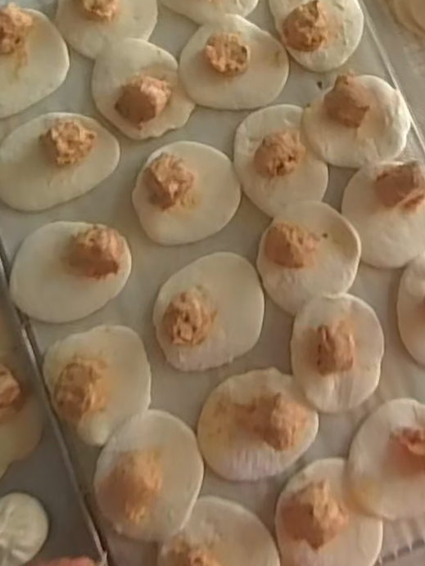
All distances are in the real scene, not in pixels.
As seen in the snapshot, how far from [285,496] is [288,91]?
0.352 meters

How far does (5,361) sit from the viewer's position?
585 millimetres

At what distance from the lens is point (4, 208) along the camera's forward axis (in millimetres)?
578

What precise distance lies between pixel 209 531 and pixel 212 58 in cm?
39.9

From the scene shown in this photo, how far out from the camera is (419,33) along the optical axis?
22.85 inches

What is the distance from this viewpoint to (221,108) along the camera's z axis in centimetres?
56.9

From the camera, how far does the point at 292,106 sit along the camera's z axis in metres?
0.569

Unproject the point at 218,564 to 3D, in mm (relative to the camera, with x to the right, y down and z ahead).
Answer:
(7, 218, 553)

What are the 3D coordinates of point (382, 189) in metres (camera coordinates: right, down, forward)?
(0.151, -0.084, 0.554)

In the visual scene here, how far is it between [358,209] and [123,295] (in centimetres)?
22.4

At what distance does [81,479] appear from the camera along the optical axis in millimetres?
578

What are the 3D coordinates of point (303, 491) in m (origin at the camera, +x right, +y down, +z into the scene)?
(0.076, 0.167, 0.556)

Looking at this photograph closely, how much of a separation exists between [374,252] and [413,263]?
36mm

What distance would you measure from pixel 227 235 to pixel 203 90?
0.135m

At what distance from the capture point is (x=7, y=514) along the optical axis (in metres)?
0.575

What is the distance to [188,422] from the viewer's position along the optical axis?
0.574 m

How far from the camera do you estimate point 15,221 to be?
58.2cm

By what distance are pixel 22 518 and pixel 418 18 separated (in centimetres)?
56.6
